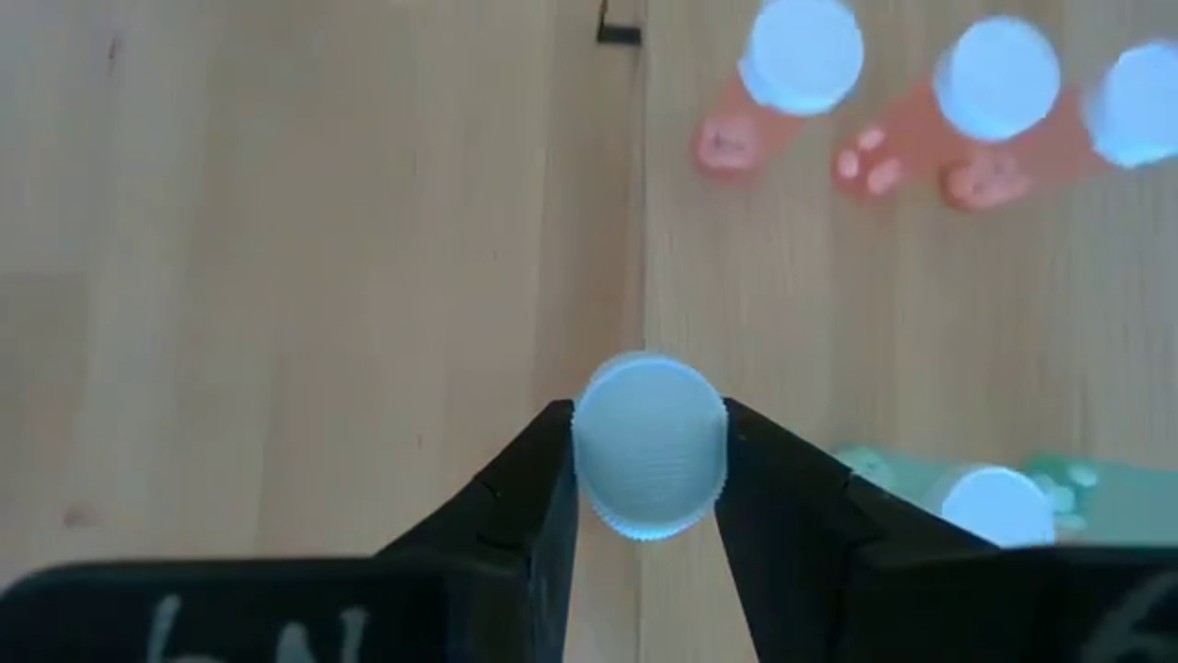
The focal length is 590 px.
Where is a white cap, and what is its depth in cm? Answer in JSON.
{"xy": [648, 415], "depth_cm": 8.9}
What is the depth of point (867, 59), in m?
0.20
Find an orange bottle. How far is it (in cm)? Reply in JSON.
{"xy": [796, 76], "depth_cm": 13.6}
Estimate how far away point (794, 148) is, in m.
0.20
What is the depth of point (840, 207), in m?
0.20
